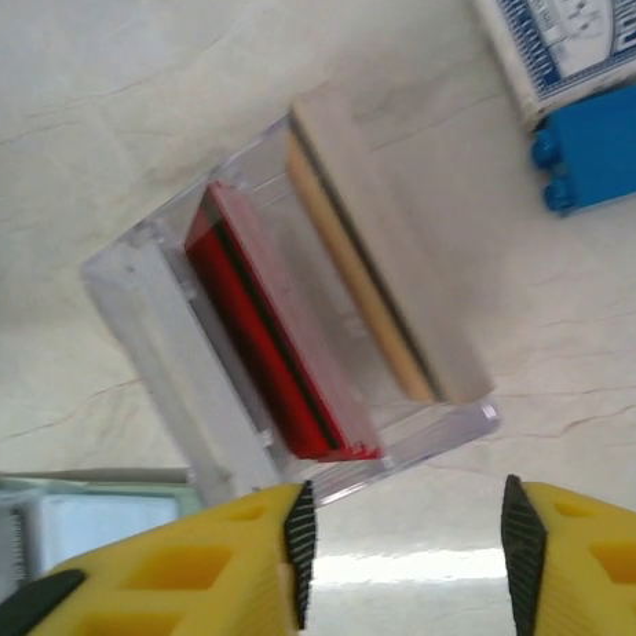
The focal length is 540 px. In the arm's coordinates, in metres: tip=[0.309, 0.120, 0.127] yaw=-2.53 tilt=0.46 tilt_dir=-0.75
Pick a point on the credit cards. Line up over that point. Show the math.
Credit cards: at (262, 347)
Where the gripper would land: (437, 395)
Offset right in the picture ≈ -0.050 m
Offset up in the picture ≈ 0.023 m
Picture right, in the arm's axes = (cos(yaw), sin(yaw)) = (cos(-2.53), sin(-2.53)) = (-0.819, -0.574)
Picture up, in the arm's axes = (-sin(yaw), cos(yaw)) = (0.574, -0.819)
Move = offset right * picture right + offset up * picture up = -0.050 * (-0.819, -0.574) + 0.023 * (0.574, -0.819) = (0.054, 0.010) m
Target = tip + move = (0.309, 0.120) + (0.054, 0.010) = (0.363, 0.130) m
Distance to move = sqrt(0.054^2 + 0.010^2) = 0.055 m
Lined up before moving (within 0.02 m)? 0.055 >= 0.02, so no
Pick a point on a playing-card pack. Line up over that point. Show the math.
Playing-card pack: at (627, 24)
Where the gripper would land: (437, 395)
Offset right in the picture ≈ 0.065 m
Offset up in the picture ≈ 0.128 m
Picture right, in the arm's axes = (cos(yaw), sin(yaw)) = (cos(-2.53), sin(-2.53)) = (-0.819, -0.574)
Picture up, in the arm's axes = (-sin(yaw), cos(yaw)) = (0.574, -0.819)
Move = offset right * picture right + offset up * picture up = 0.065 * (-0.819, -0.574) + 0.128 * (0.574, -0.819) = (0.020, -0.142) m
Target = tip + move = (0.309, 0.120) + (0.020, -0.142) = (0.329, -0.022) m
Distance to move = sqrt(0.020^2 + (-0.142)^2) = 0.143 m
Lined up before moving (within 0.02 m)? 0.143 >= 0.02, so no
